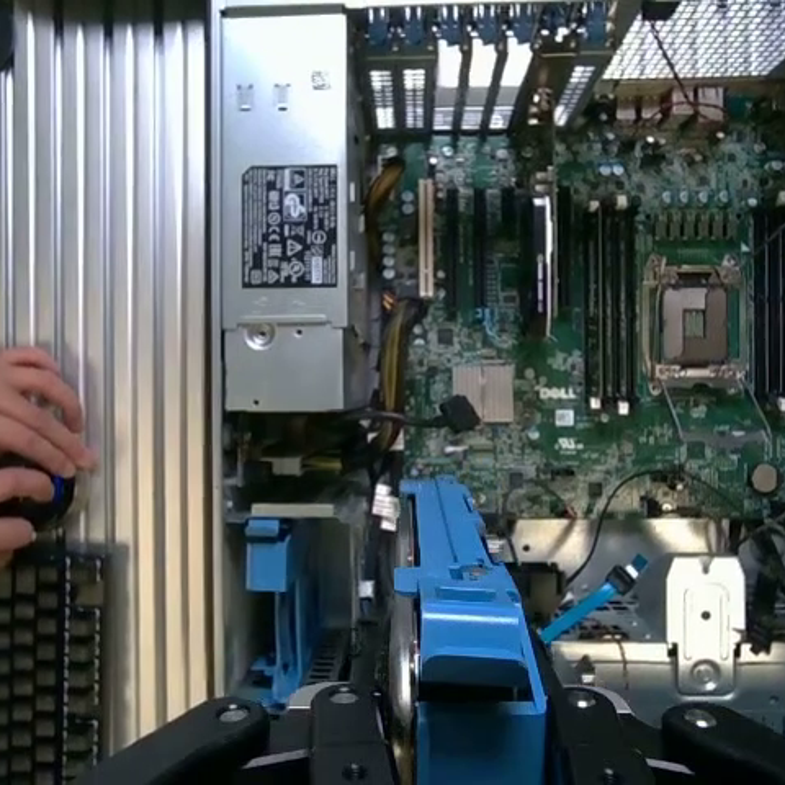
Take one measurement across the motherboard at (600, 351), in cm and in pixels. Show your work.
Physical span ~ 28.0 cm
Edges: (599, 121), (602, 497)
Span in pixels = sqrt((602 - 599)**2 + (497 - 121)**2) = 376 px
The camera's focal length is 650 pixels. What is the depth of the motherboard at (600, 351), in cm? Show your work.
Distance = focal length * physical span / span in pixels = 650 * 28.0 / 376 = 48.4 cm
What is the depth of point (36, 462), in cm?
46.6
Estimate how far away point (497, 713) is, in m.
0.10
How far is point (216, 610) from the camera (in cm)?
33.4
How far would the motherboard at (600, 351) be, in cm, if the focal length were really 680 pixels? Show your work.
Distance = focal length * physical span / span in pixels = 680 * 28.0 / 376 = 50.6 cm
